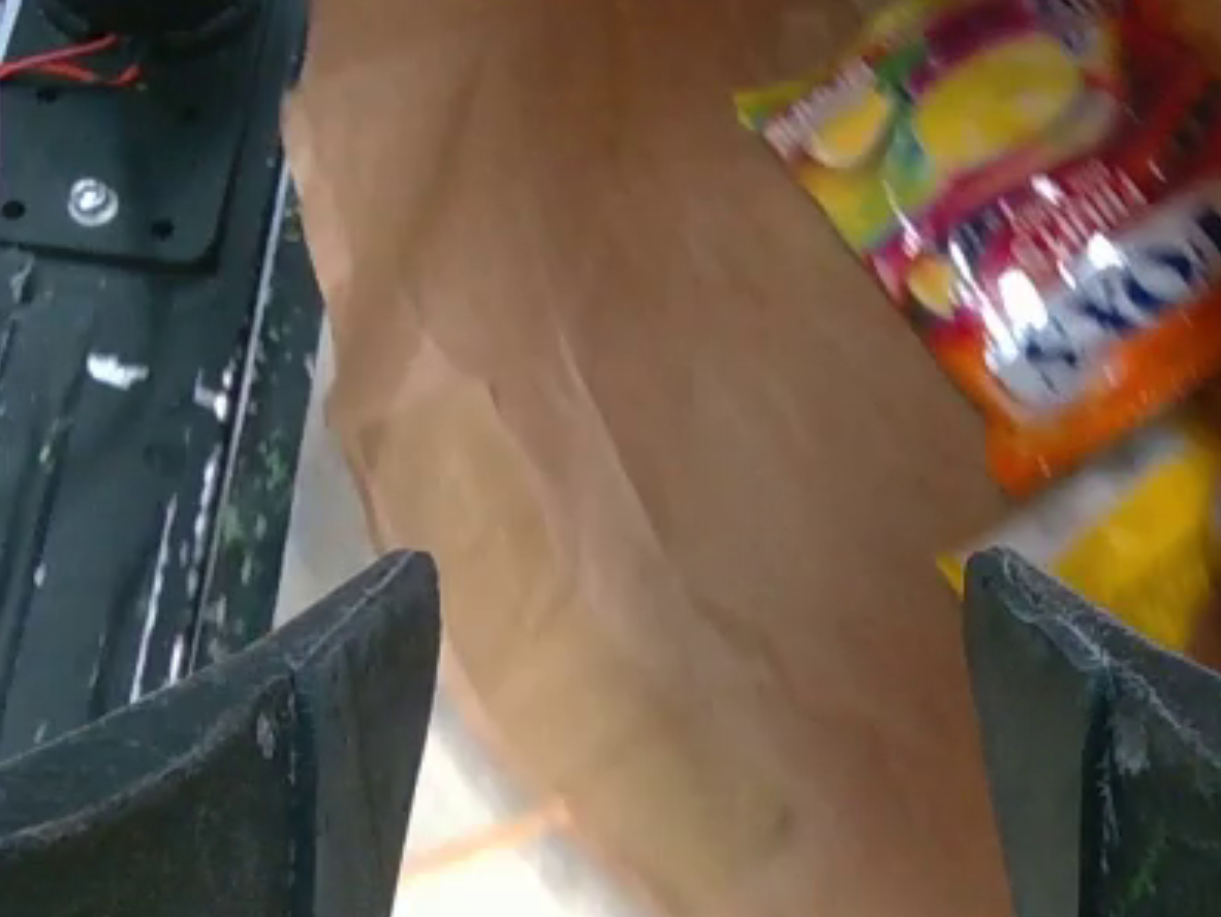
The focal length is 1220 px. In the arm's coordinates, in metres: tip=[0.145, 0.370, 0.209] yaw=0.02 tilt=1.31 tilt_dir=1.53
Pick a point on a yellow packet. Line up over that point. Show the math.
Yellow packet: pixel (1154, 518)
Where the gripper would land: (568, 789)
Gap right in the picture ≈ 0.172 m
Gap up in the picture ≈ 0.080 m
Picture right, in the arm's axes = (cos(yaw), sin(yaw)) = (cos(0.02), sin(0.02)) = (1.000, 0.020)
Picture up, in the arm's axes = (-sin(yaw), cos(yaw)) = (-0.020, 1.000)
Move = gap right × picture right + gap up × picture up = 0.172 × (1.000, 0.020) + 0.080 × (-0.020, 1.000) = (0.170, 0.083) m
Goal = tip + move = (0.145, 0.370) + (0.170, 0.083) = (0.315, 0.453) m
Length of the move = √(0.170² + 0.083²) = 0.189 m
Already lined up (within 0.02 m)? 0.189 ≥ 0.02, so no
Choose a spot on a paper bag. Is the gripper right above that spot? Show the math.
Paper bag: pixel (677, 456)
Where the gripper would land: (568, 789)
Gap right in the picture ≈ 0.028 m
Gap up in the picture ≈ 0.096 m
Picture right, in the arm's axes = (cos(yaw), sin(yaw)) = (cos(0.02), sin(0.02)) = (1.000, 0.020)
Picture up, in the arm's axes = (-sin(yaw), cos(yaw)) = (-0.020, 1.000)
Move = gap right × picture right + gap up × picture up = 0.028 × (1.000, 0.020) + 0.096 × (-0.020, 1.000) = (0.026, 0.097) m
Goal = tip + move = (0.145, 0.370) + (0.026, 0.097) = (0.171, 0.467) m
Length of the move = √(0.026² + 0.097²) = 0.100 m
Lined up (within 0.02 m)? 0.100 ≥ 0.02, so no
